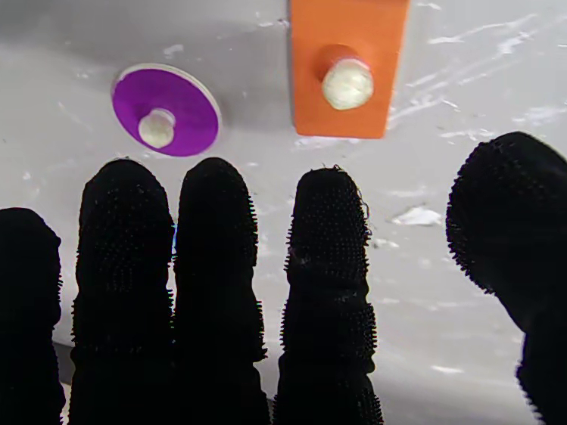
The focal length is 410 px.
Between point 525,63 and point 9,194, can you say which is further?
point 9,194

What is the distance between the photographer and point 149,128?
0.15 metres

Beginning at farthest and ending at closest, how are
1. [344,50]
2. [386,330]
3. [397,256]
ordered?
[386,330]
[397,256]
[344,50]

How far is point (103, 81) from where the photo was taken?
5.84 inches

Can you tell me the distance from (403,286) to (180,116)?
0.15 meters

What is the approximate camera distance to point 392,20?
11.7cm

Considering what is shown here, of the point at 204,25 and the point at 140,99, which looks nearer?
the point at 204,25

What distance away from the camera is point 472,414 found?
0.39 m

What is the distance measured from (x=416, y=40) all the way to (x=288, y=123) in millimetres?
48

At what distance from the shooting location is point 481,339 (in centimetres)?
26.8

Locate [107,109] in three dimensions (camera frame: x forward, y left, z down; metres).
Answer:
(0.160, 0.071, -0.042)

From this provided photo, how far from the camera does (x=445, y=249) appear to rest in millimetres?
201

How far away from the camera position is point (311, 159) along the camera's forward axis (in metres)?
0.17

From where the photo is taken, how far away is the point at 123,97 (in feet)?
0.49

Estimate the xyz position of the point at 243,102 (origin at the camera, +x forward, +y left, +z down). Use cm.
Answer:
(14.9, 1.5, -3.9)

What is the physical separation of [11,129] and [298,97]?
0.14m

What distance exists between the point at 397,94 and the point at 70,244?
234mm

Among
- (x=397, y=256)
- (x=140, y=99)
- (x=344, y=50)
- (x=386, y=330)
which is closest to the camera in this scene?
(x=344, y=50)

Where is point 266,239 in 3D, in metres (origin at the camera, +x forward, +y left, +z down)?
(0.219, 0.010, 0.014)

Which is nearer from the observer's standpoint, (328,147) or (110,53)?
(110,53)

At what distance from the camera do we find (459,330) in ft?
0.87

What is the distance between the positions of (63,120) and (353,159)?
0.12 metres

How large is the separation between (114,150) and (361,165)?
0.11 metres
